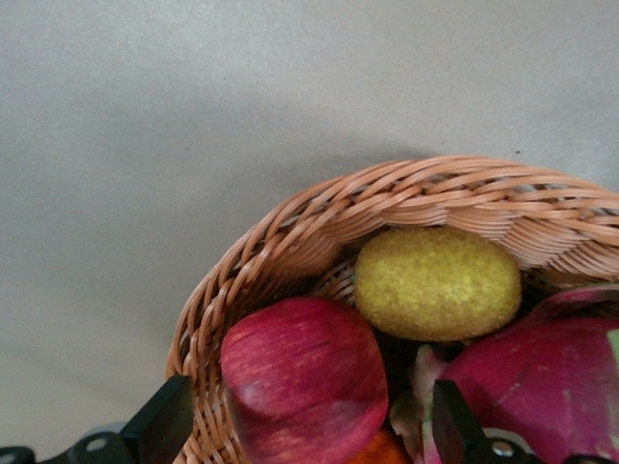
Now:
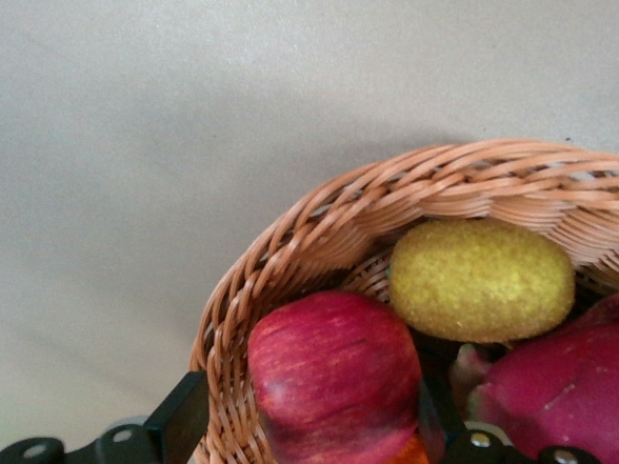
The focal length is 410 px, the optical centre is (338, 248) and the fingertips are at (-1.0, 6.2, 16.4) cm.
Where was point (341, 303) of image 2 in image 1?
[307, 308]
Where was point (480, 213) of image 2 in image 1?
[438, 221]
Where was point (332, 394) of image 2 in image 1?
[297, 394]
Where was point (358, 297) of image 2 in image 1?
[326, 302]
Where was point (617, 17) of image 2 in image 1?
[557, 44]
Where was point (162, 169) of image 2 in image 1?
[135, 181]
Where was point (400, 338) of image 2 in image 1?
[363, 339]
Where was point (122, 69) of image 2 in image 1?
[94, 83]
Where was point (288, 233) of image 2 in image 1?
[260, 242]
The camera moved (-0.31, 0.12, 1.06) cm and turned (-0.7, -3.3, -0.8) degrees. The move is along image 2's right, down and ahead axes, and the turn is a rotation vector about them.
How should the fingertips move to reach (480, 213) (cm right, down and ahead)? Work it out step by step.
Same point in image 1: (438, 221)
Lens distortion: small
With the camera's turn undone = (438, 221) rotated by (0.7, 3.3, 0.8) degrees = (464, 217)
Disparity in x = 464 - 480 = -16 px
Pixels from centre = 464 - 338 = 126 px
Depth = (focal length × move right - pixels from centre × move ahead) / disparity = (410 × (-0.31) - 126 × 1.06) / (-16) = (-127.1 - 133.56) / (-16) = -260.66 / (-16) = 16.3 cm
Right of the camera = (x - centre x) × depth / focal length = (480 - 338) × 16.3 / 410 = 5.6 cm
Down from the camera = (y - centre y) × depth / focal length = (213 - 248) × 16.3 / 410 = -1.4 cm
From the fingertips = (right, down, depth) - fingertips = (5.6, -1.4, 16.3) - (-1.0, 6.2, 16.4) = (6.6, -7.6, -0.1) cm
Is that point where the fingertips would close? no
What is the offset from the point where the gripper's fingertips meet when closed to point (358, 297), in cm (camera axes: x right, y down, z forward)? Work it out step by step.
Same point in image 1: (326, 302)
Lens distortion: small
With the camera's turn undone = (326, 302) rotated by (0.7, 3.3, 0.8) degrees = (349, 297)
Disparity in x = 349 - 358 = -9 px, too small to triangulate
Estimated depth ≈ 15.9 cm
Right of the camera = (x - centre x) × depth / focal length = (358 - 338) × 15.9 / 410 = 0.8 cm
Down from the camera = (y - centre y) × depth / focal length = (297 - 248) × 15.9 / 410 = 1.9 cm
From the fingertips = (right, down, depth) - fingertips = (0.8, 1.9, 15.9) - (-1.0, 6.2, 16.4) = (1.8, -4.3, -0.5) cm
Is that point where the fingertips would close? no
